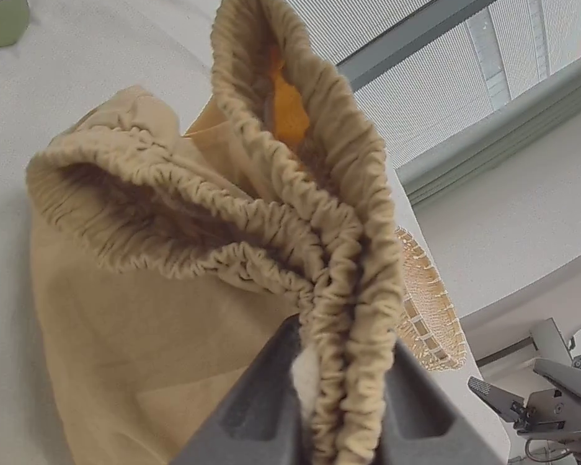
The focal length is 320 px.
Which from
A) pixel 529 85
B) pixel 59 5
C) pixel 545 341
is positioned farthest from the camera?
pixel 545 341

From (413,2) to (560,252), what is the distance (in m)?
1.595

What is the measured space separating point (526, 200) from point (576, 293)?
0.852m

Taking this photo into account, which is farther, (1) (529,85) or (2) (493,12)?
(1) (529,85)

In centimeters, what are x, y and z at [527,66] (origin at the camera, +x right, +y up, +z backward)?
(130.4, 85.0, -130.0)

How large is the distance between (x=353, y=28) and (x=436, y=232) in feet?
4.437

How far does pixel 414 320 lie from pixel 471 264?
5.394 feet

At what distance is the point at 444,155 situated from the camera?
1617mm

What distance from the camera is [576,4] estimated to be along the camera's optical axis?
982 mm

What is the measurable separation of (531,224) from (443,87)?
39.24 inches

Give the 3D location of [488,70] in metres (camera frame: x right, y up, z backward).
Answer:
(1.021, 0.788, -1.306)

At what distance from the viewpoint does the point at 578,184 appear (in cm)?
145.5

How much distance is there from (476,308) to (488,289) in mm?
131

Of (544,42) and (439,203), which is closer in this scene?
(544,42)

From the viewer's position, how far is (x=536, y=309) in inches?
74.99

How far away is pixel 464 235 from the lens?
6.027 ft

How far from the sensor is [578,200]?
4.762 feet

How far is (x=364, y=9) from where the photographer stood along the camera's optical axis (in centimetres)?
108.0

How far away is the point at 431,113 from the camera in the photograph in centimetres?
149.8

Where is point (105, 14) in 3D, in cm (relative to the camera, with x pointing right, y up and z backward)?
(-21.4, 22.4, -27.6)

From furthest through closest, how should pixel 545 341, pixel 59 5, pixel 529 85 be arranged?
pixel 545 341 → pixel 529 85 → pixel 59 5

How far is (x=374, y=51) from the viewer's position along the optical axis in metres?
1.203

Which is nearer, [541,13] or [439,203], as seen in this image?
[541,13]
